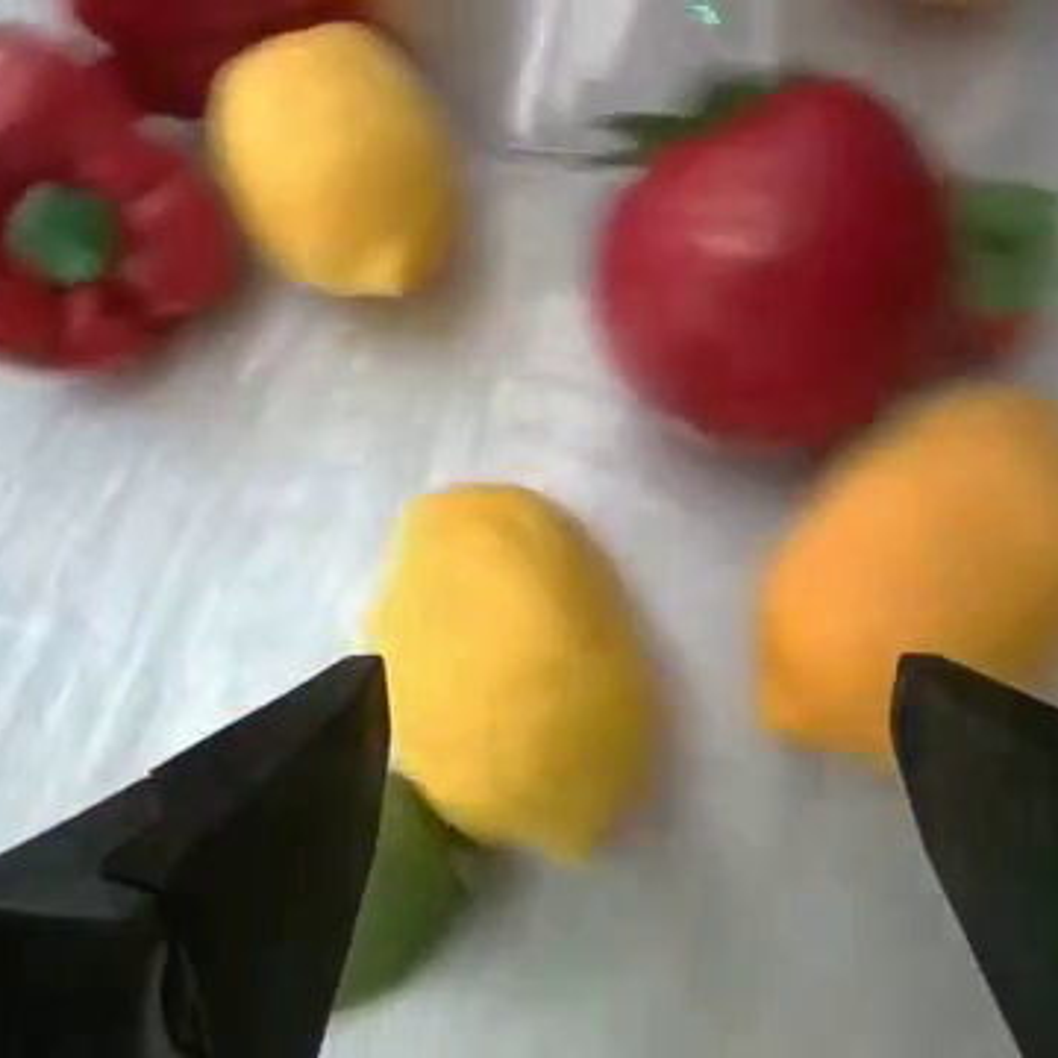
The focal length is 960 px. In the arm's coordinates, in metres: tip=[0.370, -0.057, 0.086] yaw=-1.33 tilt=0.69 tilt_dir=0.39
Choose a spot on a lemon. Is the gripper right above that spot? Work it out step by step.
Lemon: at (518, 662)
Where the gripper would land: (651, 753)
Error right in the image: about -0.020 m
Error up in the image: about 0.013 m
Image right, in the arm's axes = (cos(yaw), sin(yaw)) = (cos(-1.33), sin(-1.33)) = (0.238, -0.971)
Image up, in the arm's axes = (-sin(yaw), cos(yaw)) = (0.971, 0.238)
Move = error right * image right + error up * image up = -0.020 * (0.238, -0.971) + 0.013 * (0.971, 0.238) = (0.008, 0.023) m
Goal = tip + move = (0.370, -0.057) + (0.008, 0.023) = (0.378, -0.034) m
Distance to move = sqrt(0.008^2 + 0.023^2) = 0.024 m
Lined up (within 0.02 m)? 0.024 >= 0.02, so no
